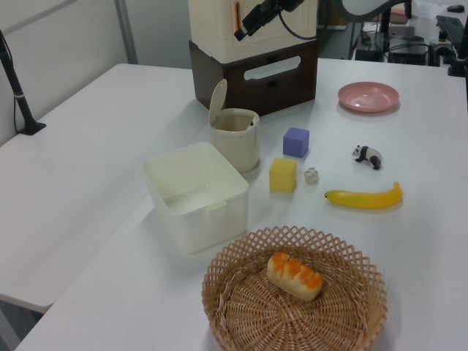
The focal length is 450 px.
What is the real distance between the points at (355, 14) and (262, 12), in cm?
20.3
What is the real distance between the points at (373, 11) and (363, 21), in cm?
3.0
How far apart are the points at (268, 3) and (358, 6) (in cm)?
21.7
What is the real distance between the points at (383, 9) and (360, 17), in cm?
4.2
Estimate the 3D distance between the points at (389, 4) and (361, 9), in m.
0.049
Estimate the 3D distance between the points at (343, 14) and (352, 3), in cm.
3.6
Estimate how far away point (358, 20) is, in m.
0.830
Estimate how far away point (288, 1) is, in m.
0.925
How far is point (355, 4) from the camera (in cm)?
79.5
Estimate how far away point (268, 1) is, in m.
0.938
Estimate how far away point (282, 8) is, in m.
0.938
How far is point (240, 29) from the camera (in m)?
0.992
